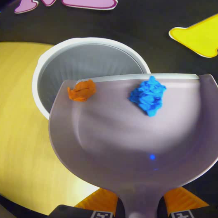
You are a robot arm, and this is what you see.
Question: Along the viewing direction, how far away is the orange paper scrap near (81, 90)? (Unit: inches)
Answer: 7.2 in

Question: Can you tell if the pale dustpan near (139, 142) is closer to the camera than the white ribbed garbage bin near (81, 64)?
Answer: yes

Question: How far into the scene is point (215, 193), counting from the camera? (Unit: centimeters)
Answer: 37.3 cm

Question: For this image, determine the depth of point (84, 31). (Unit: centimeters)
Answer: 39.9 cm

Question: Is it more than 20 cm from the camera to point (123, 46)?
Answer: yes

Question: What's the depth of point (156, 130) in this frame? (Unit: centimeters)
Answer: 15.2 cm

